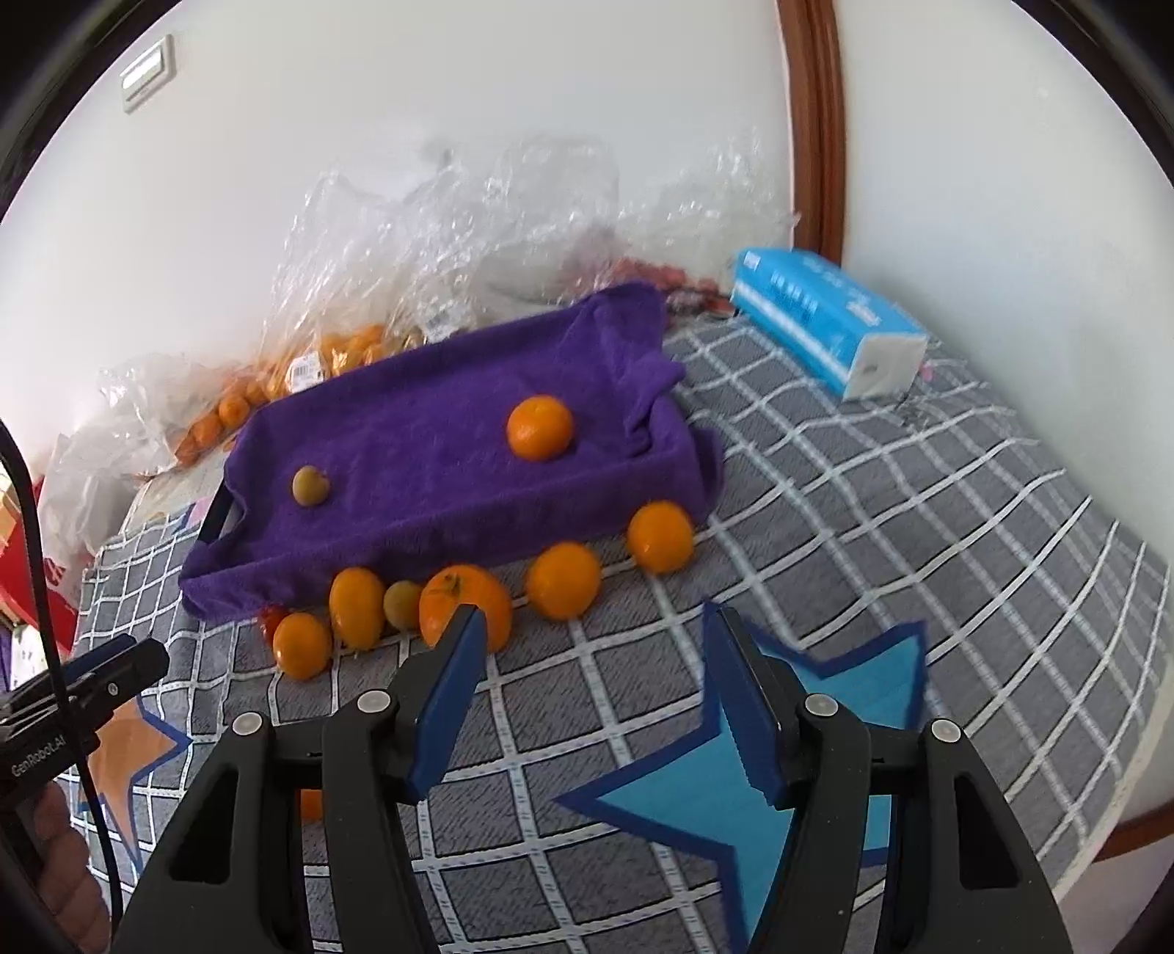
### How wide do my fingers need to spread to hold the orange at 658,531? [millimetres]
approx. 30 millimetres

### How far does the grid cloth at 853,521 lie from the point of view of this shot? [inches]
approx. 8.2 inches

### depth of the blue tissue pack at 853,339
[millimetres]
approx. 243 millimetres

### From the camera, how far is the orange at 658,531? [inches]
approx. 7.9 inches

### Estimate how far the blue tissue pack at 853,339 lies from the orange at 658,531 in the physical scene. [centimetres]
approx. 18.6 centimetres

